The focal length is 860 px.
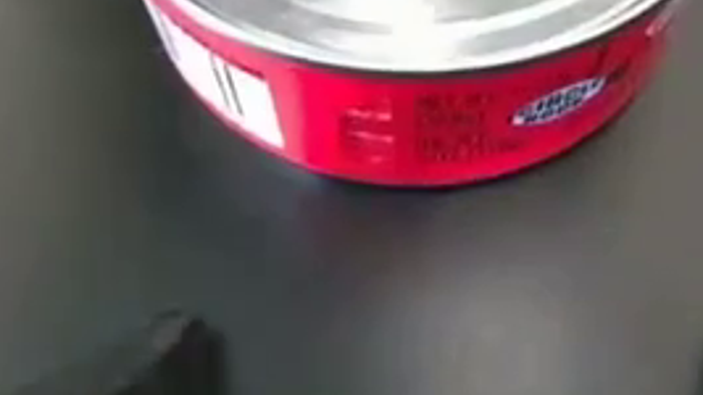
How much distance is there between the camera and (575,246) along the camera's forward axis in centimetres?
11.4

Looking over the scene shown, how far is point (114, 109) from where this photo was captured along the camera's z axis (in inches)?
4.92

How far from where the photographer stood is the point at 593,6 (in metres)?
0.09

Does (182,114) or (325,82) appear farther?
(182,114)

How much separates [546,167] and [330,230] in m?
0.03

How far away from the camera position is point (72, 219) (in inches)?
4.66

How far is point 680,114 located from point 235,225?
2.58 inches

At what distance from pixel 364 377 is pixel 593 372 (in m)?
0.03

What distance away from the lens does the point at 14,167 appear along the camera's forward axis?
122mm

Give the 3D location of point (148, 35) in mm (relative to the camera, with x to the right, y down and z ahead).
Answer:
(-30, -24, 130)

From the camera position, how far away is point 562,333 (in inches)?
4.34

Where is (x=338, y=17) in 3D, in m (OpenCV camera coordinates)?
(-0.001, -0.020, 0.094)

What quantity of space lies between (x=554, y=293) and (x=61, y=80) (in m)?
0.08

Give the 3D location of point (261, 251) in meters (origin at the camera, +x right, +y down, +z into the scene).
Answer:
(-0.012, 0.007, 0.116)

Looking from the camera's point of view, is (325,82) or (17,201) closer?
(325,82)

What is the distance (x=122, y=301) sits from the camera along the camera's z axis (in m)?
0.11

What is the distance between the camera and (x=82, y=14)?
0.431 ft

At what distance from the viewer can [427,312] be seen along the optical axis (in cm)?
11.2

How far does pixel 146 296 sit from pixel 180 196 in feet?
0.05

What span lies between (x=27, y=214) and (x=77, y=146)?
0.01 meters
